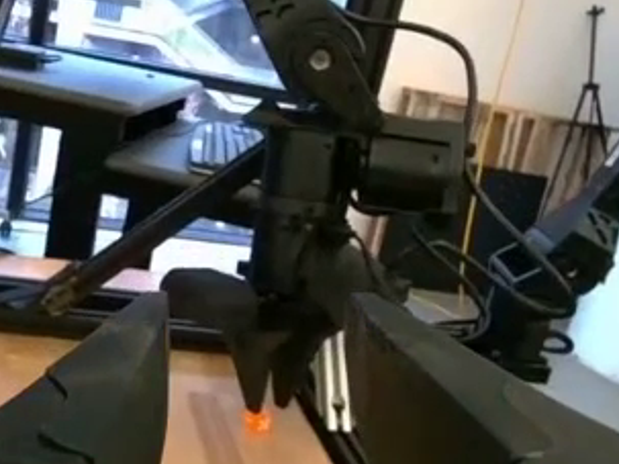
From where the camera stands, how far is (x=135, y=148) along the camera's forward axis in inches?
44.38

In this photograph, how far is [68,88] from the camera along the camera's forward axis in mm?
1036

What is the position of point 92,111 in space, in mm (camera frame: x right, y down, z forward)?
(-358, -199, 1046)

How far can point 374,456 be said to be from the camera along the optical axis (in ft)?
0.31

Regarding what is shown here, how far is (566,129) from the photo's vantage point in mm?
3489

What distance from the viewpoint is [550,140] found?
11.425ft

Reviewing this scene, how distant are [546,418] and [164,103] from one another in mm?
1249

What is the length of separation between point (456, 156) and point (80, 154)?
0.76 metres

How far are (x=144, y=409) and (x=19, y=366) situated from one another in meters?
0.47

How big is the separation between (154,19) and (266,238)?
236.1 cm

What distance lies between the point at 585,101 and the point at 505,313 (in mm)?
3007

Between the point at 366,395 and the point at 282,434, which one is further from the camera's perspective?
the point at 282,434

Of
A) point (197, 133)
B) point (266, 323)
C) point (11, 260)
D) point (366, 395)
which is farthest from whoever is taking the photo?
point (197, 133)

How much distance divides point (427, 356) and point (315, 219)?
14.53 inches

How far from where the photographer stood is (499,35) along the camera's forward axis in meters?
3.22

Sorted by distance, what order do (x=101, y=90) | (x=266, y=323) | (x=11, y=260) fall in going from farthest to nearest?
(x=101, y=90)
(x=11, y=260)
(x=266, y=323)

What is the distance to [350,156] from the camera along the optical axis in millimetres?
467

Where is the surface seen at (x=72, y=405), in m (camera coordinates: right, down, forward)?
(-0.024, 0.018, 0.064)

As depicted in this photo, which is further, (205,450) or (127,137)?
(127,137)

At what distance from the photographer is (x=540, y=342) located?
29.79 inches

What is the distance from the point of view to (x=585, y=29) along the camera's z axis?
11.016 feet

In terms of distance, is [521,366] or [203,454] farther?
[521,366]

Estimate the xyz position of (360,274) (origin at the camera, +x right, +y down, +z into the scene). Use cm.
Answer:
(3.2, 2.9, 46.7)
